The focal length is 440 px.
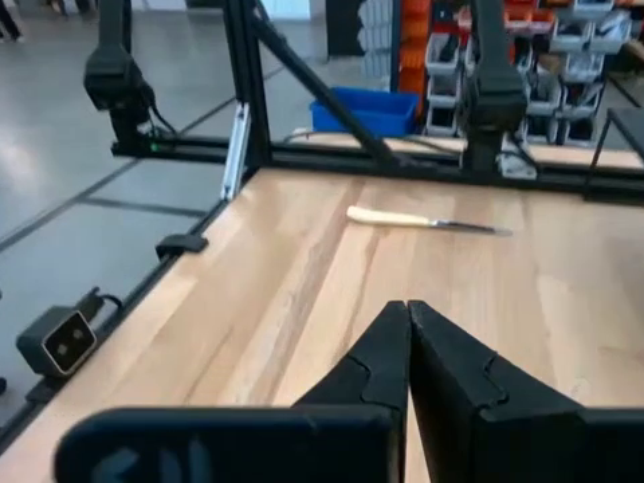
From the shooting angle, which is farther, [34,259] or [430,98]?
[430,98]

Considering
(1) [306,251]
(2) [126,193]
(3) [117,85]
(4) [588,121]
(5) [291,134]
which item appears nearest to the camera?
(1) [306,251]

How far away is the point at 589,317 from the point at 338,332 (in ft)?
0.835

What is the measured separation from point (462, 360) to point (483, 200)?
590 millimetres

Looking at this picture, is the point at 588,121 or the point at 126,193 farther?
the point at 126,193

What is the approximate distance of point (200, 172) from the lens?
2.675 metres

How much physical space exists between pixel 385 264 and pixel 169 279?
248 millimetres

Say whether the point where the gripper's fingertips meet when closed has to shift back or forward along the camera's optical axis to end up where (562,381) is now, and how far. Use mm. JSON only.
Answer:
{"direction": "forward", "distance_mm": 247}

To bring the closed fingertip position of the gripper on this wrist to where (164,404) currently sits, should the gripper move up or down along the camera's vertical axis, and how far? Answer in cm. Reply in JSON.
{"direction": "down", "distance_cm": 11.6}

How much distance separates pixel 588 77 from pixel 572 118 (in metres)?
0.202

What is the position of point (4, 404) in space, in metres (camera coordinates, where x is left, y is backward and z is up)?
(0.947, -1.374, -0.490)

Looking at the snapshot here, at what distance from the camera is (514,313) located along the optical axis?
1.396 feet

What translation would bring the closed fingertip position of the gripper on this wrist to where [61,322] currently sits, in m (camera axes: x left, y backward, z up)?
(0.242, -0.279, -0.050)

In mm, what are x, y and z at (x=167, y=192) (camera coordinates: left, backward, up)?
(847, -2469, 271)

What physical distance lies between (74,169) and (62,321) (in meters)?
2.756

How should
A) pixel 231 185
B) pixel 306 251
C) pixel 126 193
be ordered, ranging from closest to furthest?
pixel 306 251 < pixel 231 185 < pixel 126 193

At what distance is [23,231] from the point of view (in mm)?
2210

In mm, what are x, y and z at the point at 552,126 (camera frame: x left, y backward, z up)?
(-1143, -2040, 570)

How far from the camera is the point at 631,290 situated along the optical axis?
0.440m

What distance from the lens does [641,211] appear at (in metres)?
0.566

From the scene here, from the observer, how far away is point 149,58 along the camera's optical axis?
15.056ft

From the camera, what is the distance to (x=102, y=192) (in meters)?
2.503

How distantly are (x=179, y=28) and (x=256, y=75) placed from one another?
5.515 meters

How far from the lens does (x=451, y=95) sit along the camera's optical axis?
2184 millimetres

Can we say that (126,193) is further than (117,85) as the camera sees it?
Yes

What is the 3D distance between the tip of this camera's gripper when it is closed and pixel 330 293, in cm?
36.4

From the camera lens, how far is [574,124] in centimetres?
202.8
